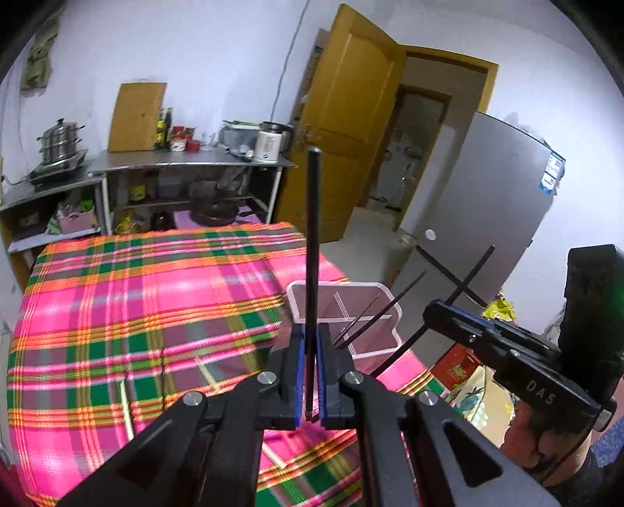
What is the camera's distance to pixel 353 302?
0.340m

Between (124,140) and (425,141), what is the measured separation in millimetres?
3710

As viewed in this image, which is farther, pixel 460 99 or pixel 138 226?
pixel 460 99

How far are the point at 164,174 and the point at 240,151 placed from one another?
1.629 feet

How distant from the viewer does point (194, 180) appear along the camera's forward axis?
4.446ft

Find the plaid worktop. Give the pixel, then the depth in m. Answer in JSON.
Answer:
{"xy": [137, 296], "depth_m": 0.346}

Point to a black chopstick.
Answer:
(312,250)

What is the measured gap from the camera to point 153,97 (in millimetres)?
900

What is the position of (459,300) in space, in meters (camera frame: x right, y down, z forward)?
(0.716, 0.154, 0.966)

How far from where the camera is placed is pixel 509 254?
2.452ft

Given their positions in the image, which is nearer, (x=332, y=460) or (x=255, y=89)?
(x=332, y=460)

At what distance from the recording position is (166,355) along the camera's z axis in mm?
292

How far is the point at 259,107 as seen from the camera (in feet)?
4.569

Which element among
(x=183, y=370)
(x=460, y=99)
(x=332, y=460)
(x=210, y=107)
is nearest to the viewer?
(x=332, y=460)

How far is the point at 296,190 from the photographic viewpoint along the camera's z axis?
161.1 cm

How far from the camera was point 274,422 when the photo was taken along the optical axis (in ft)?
0.216

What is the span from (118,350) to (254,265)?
33.6cm

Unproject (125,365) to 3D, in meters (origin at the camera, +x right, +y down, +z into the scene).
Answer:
(-0.261, 0.140, 0.249)

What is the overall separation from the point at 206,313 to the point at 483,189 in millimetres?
1098
